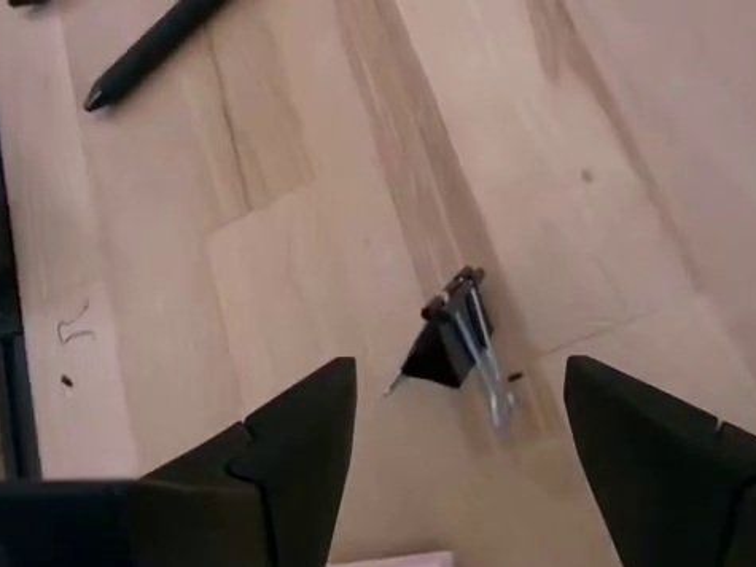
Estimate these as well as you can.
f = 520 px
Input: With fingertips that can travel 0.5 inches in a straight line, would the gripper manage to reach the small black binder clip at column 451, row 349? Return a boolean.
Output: False
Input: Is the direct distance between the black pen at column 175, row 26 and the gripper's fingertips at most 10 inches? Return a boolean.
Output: True
